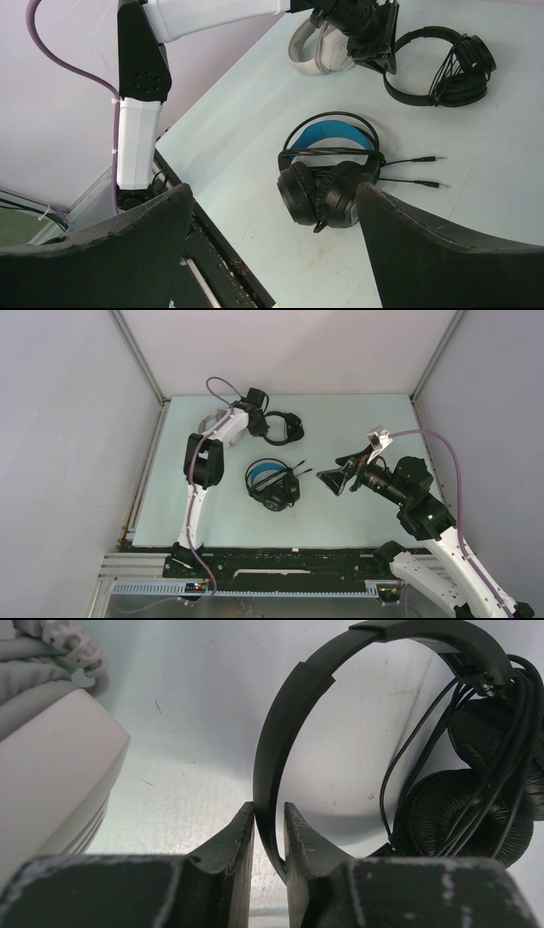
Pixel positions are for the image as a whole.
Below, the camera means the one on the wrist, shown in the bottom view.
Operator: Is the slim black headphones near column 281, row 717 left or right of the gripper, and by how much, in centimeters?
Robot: About 0.5 centimetres to the right, I think.
